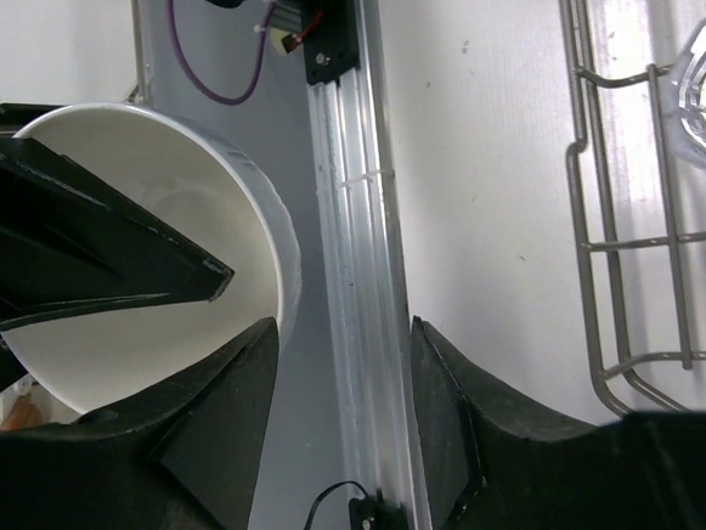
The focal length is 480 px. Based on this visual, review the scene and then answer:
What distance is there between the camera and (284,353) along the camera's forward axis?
0.552 m

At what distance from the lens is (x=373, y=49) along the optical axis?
1.410 ft

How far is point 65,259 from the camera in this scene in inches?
6.46

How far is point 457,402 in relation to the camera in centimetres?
8.2

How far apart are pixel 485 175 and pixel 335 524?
0.382 meters

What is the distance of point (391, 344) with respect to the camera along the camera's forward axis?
423 mm

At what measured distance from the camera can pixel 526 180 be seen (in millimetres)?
327

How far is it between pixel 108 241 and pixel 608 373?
20.8 centimetres

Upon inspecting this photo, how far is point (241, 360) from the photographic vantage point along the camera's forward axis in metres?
0.107

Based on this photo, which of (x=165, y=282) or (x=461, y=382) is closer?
(x=461, y=382)

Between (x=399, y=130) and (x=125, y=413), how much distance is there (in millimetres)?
372

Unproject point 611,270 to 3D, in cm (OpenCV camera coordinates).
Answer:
(15.5, 0.3, 28.3)

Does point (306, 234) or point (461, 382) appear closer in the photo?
point (461, 382)

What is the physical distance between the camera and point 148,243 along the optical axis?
162 mm

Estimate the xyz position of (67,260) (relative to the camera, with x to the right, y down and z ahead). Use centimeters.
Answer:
(-9.7, -0.1, 16.3)

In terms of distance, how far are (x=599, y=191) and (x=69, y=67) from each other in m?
2.369

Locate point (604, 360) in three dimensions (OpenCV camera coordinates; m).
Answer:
(0.156, 0.059, 0.292)

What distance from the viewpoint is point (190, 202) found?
189 mm

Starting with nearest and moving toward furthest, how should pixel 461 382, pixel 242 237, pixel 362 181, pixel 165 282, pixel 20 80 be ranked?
pixel 461 382 → pixel 165 282 → pixel 242 237 → pixel 362 181 → pixel 20 80

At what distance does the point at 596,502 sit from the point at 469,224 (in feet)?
1.104

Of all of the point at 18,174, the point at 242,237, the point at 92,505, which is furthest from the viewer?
the point at 242,237

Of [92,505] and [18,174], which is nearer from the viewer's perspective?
[92,505]

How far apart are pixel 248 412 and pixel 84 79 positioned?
238.3cm
